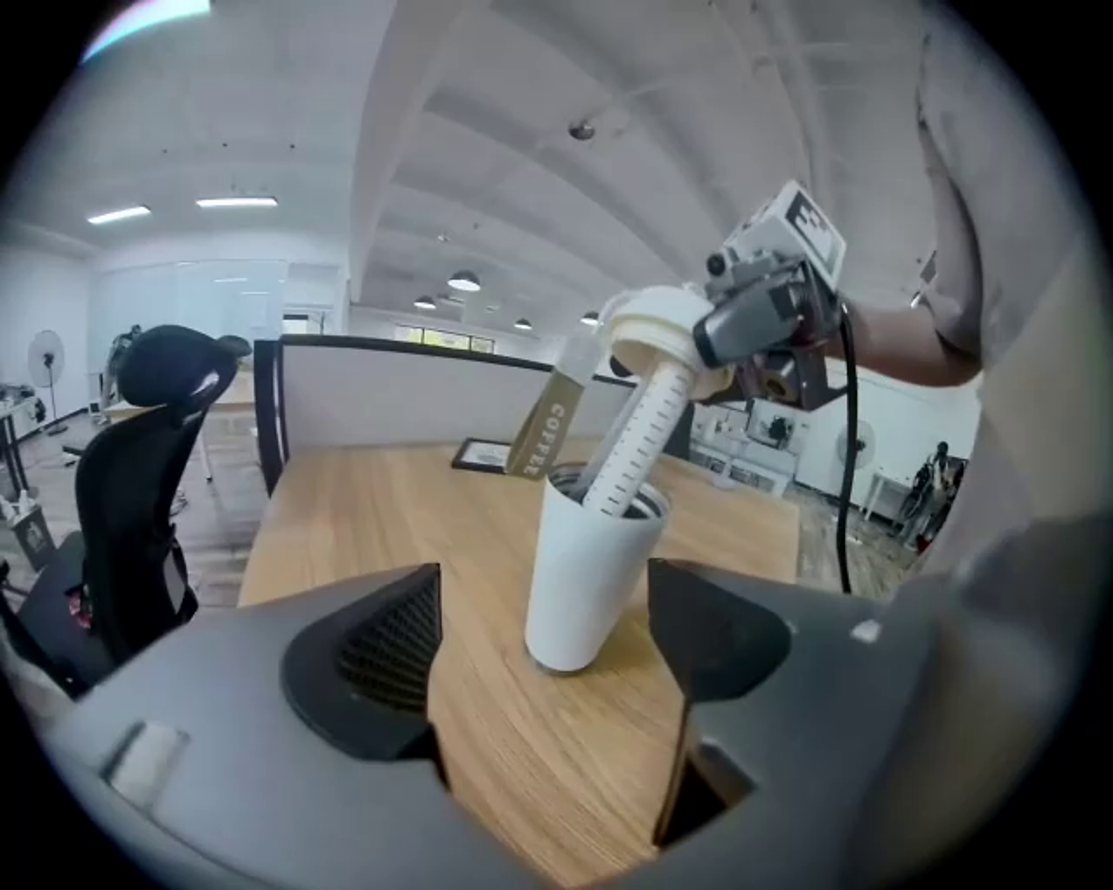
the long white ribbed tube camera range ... 0.132 meters
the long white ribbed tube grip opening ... 0.023 meters
